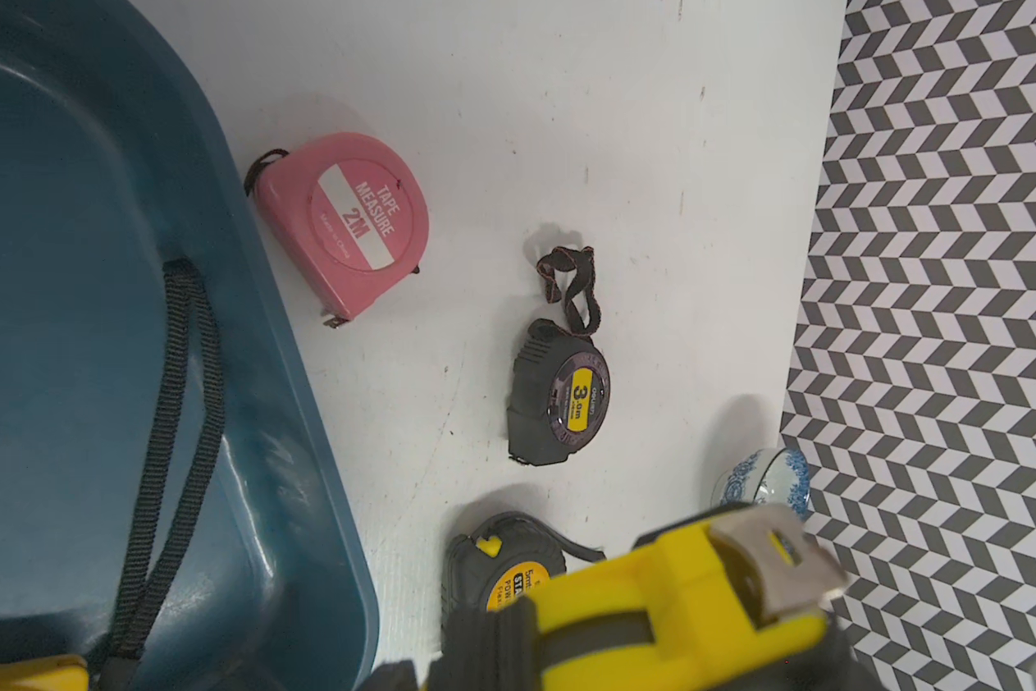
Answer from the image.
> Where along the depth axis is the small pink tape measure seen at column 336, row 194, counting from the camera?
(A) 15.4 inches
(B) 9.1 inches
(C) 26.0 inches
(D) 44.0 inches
B
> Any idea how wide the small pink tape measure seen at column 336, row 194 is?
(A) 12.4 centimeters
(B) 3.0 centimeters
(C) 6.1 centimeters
C
